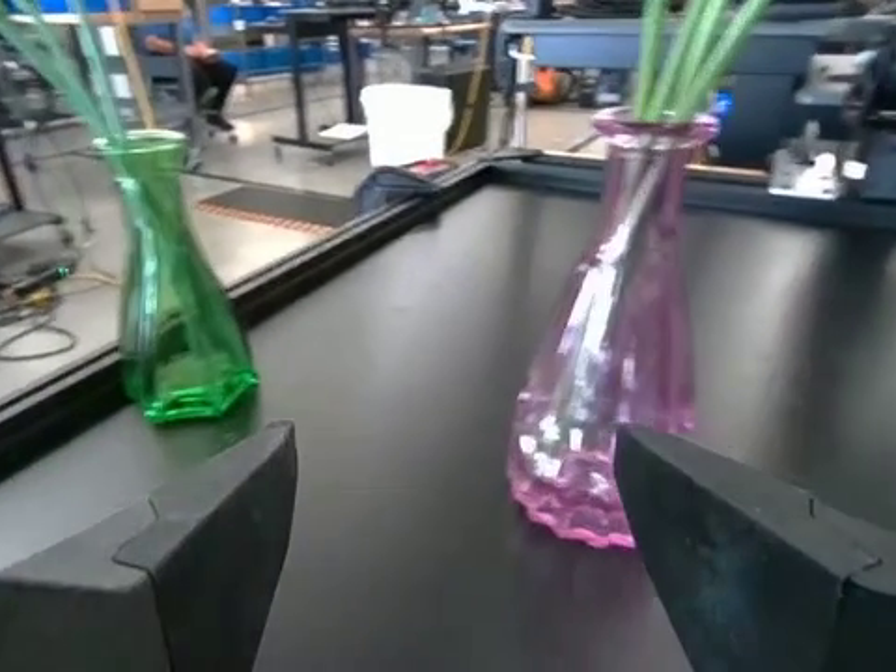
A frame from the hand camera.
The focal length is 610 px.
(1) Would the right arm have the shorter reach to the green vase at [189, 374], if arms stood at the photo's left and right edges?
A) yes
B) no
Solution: B
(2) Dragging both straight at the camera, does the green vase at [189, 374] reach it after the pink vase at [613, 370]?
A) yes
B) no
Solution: A
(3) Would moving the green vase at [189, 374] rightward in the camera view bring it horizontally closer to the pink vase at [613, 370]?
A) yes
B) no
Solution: A
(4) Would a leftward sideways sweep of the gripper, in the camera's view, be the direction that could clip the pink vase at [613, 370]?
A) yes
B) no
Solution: B
